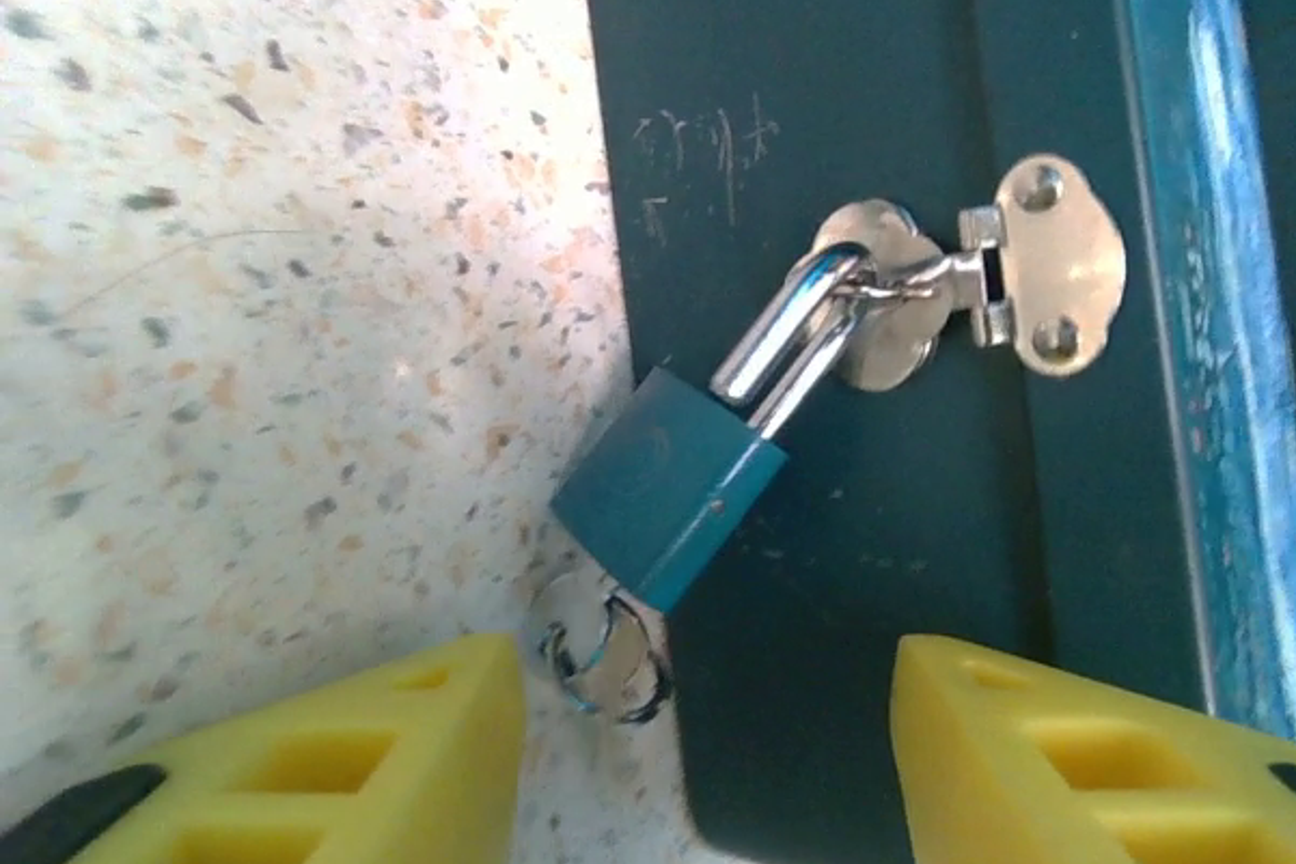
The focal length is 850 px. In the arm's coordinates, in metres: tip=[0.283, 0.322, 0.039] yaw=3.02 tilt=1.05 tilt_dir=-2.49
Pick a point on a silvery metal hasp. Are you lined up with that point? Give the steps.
Silvery metal hasp: at (1046, 272)
Going straight down, the gripper lands at: (536, 657)
Offset right in the picture ~ 0.017 m
Offset up in the picture ~ 0.044 m
Picture right, in the arm's axes = (cos(yaw), sin(yaw)) = (cos(3.02), sin(3.02)) = (-0.993, 0.121)
Picture up, in the arm's axes = (-sin(yaw), cos(yaw)) = (-0.121, -0.993)
Move = offset right * picture right + offset up * picture up = 0.017 * (-0.993, 0.121) + 0.044 * (-0.121, -0.993) = (-0.022, -0.042) m
Goal = tip + move = (0.283, 0.322) + (-0.022, -0.042) = (0.261, 0.280) m
Distance to move = sqrt((-0.022)**2 + (-0.042)**2) = 0.047 m
Lined up (within 0.02 m)? 0.047 >= 0.02, so no
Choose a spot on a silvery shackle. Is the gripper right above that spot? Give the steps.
Silvery shackle: at (792, 324)
Going straight down, the gripper lands at: (536, 657)
Offset right in the picture ~ 0.007 m
Offset up in the picture ~ 0.041 m
Picture right, in the arm's axes = (cos(yaw), sin(yaw)) = (cos(3.02), sin(3.02)) = (-0.993, 0.121)
Picture up, in the arm's axes = (-sin(yaw), cos(yaw)) = (-0.121, -0.993)
Move = offset right * picture right + offset up * picture up = 0.007 * (-0.993, 0.121) + 0.041 * (-0.121, -0.993) = (-0.012, -0.040) m
Goal = tip + move = (0.283, 0.322) + (-0.012, -0.040) = (0.271, 0.282) m
Distance to move = sqrt((-0.012)**2 + (-0.040)**2) = 0.042 m
Lined up (within 0.02 m)? 0.042 >= 0.02, so no
